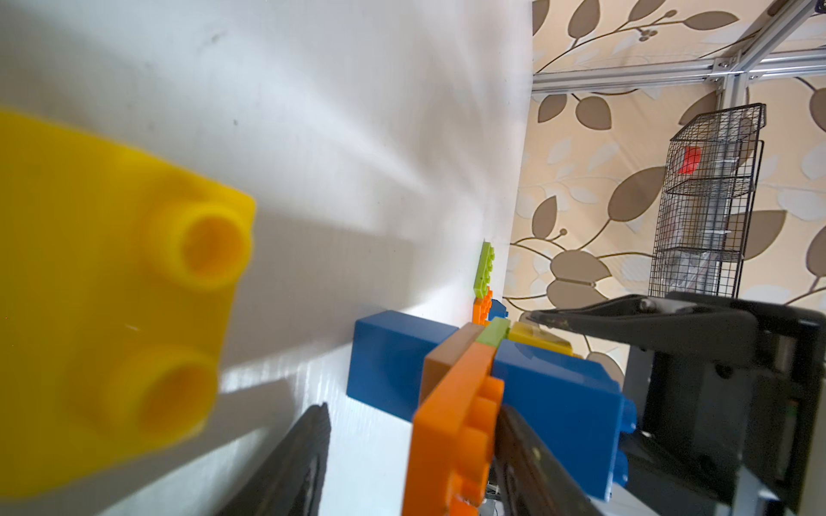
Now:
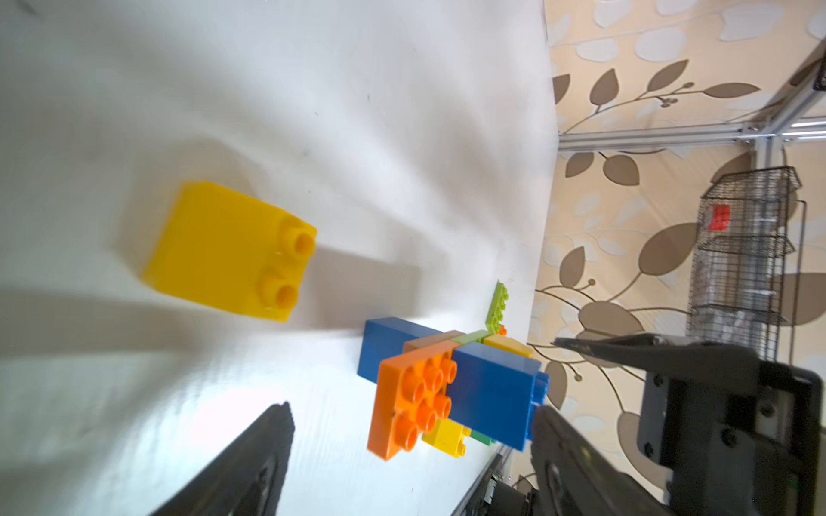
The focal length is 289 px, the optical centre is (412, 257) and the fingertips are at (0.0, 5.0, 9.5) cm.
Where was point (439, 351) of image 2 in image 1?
[480, 369]
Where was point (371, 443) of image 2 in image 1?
out of view
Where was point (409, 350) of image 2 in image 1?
[439, 374]
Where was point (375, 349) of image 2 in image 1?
[371, 360]
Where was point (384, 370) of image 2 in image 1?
[422, 430]
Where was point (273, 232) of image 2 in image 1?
[130, 218]
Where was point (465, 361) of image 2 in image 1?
[510, 376]
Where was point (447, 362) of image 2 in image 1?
[491, 383]
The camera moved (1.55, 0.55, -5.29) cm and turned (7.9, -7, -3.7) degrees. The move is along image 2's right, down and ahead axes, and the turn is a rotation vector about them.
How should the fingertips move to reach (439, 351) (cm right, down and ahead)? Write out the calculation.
Match in image 1: (480, 369)
Lens distortion: small
Corrected for the turn = (480, 369) rotated by (-7.9, 7, 3.7) degrees = (515, 429)
Parallax in y = 429 − 351 = 78 px
Pixels from centre = 429 − 257 = 172 px
Depth = (focal length × move down − pixels from centre × move ahead) ÷ parallax = (289 × 0.55 − 172 × (-5.29)) ÷ 78 = (158.95 − (-909.88)) ÷ 78 = 1068.83 ÷ 78 = 13.7 cm
Right of the camera ≈ 1.3 cm
Down from the camera ≈ 4.2 cm
Offset = (right, down, depth) − fingertips = (1.3, 4.2, 13.7) − (0.0, 5.0, 9.5) = (1.3, -0.8, 4.2) cm
Between the fingers? no
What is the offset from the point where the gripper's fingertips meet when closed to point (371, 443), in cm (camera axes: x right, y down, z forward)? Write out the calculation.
Match in image 1: out of view, so can't triangulate
Estimated depth ≈ 10.5 cm
Right of the camera ≈ -1.5 cm
Down from the camera ≈ 6.4 cm
Offset = (right, down, depth) − fingertips = (-1.5, 6.4, 10.5) − (0.0, 5.0, 9.5) = (-1.5, 1.4, 1.0) cm
Between the fingers? maybe
